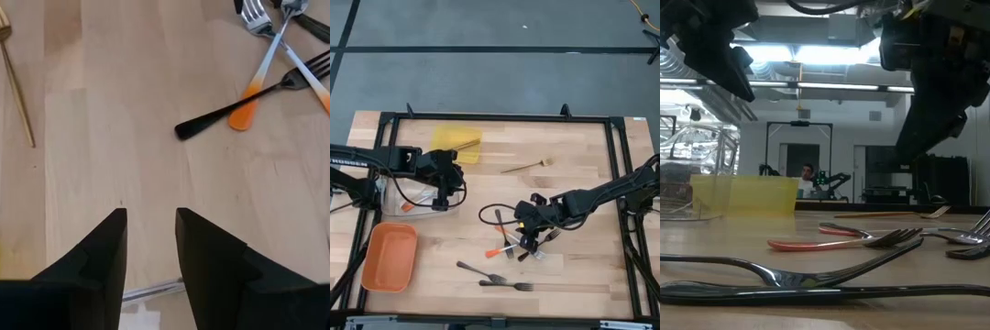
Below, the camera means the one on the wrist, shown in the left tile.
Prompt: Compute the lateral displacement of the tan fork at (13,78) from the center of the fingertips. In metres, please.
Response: Something like 0.137 m left.

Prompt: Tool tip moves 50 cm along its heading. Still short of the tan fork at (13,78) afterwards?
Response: No.

